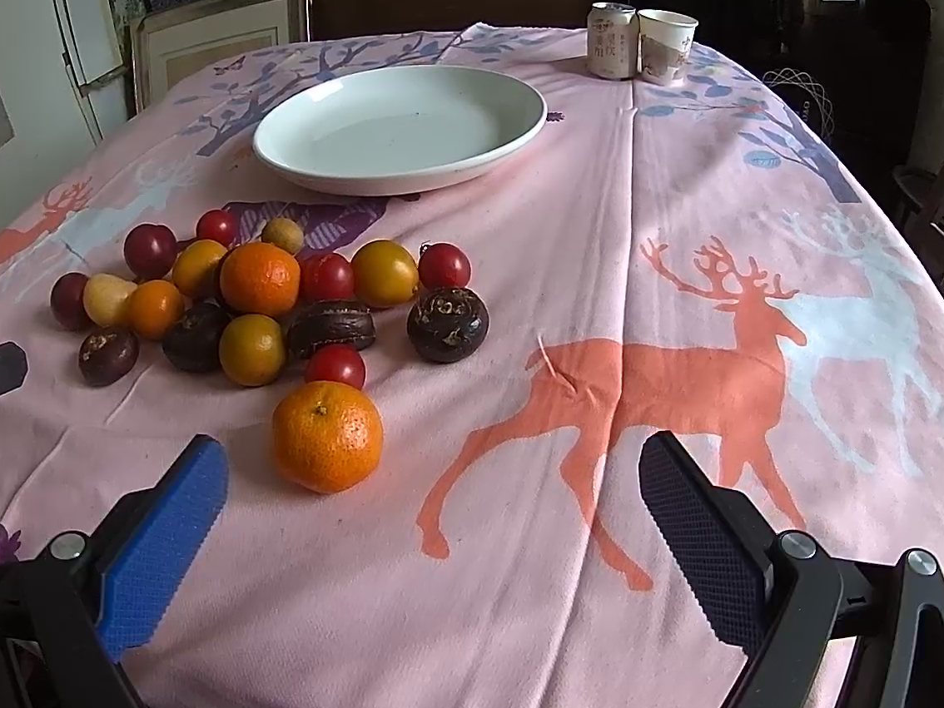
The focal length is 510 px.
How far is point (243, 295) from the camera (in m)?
0.24
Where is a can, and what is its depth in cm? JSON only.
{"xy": [612, 40], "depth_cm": 52.2}
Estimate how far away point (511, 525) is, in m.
0.18
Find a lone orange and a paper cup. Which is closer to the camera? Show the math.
Lone orange: pixel (329, 435), depth ≈ 18.4 cm
Paper cup: pixel (666, 48), depth ≈ 49.7 cm
Depths: 18.4 < 49.7
Answer: lone orange
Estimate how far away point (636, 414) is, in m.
0.21
